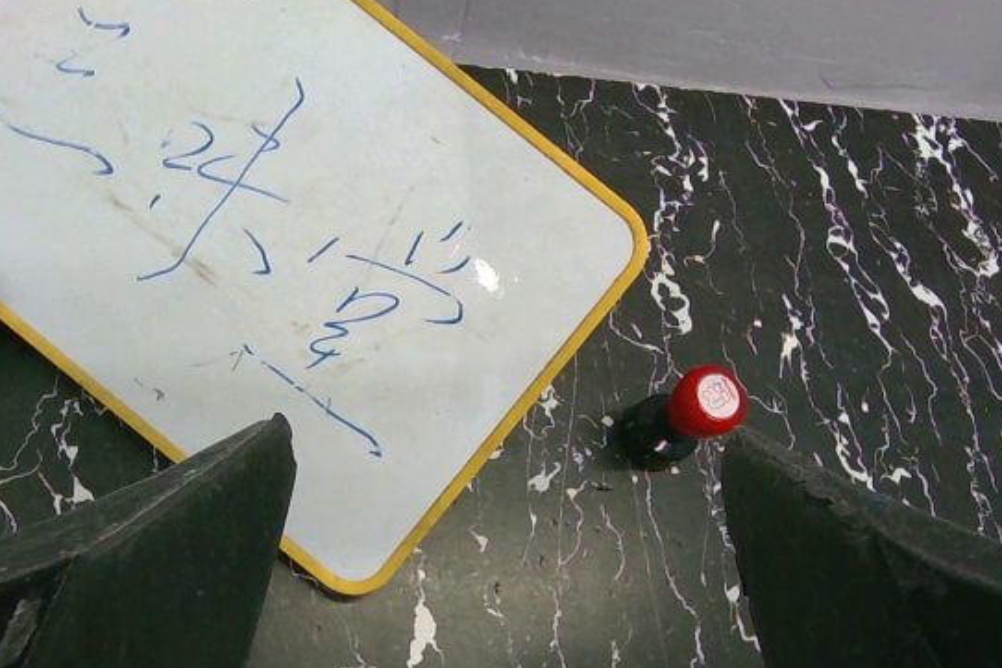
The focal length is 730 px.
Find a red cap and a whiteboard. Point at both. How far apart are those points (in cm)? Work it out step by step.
Red cap: pixel (707, 402), depth: about 35.3 cm
Whiteboard: pixel (243, 206), depth: about 31.0 cm
Difference in the image plane: about 22.7 cm
Depth difference = 35.3 - 31.0 = 4.3 cm
Total distance = sqrt(difference in the image plane^2 + depth difference^2) = sqrt(22.7^2 + 4.3^2) = 23.1 cm
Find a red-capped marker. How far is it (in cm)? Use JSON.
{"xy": [662, 428], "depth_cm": 39.2}
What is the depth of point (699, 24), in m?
0.50
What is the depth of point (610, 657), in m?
0.37
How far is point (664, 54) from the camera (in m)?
0.52
